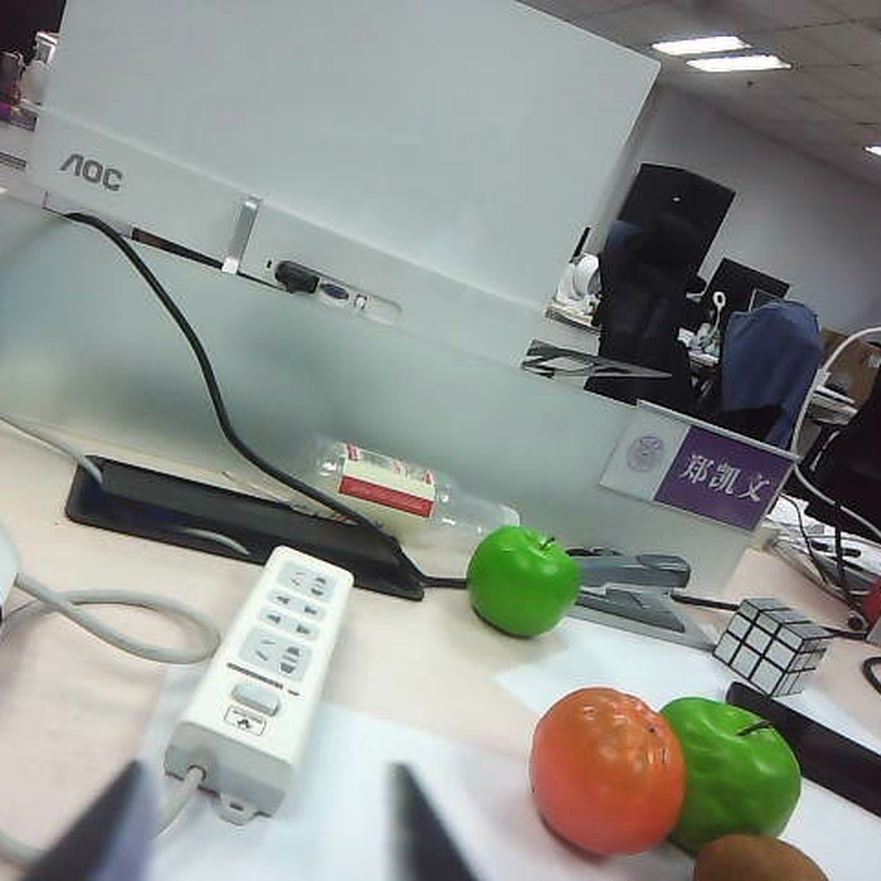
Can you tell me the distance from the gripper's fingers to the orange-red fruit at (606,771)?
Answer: 13.7 inches.
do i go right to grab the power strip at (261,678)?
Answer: Nope.
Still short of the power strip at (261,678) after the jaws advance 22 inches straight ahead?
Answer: Nope.
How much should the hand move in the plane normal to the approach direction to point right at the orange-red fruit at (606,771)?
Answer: 5.1 inches right and 9.8 inches down.
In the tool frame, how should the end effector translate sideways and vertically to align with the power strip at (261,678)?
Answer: 1.4 inches left and 8.5 inches down.
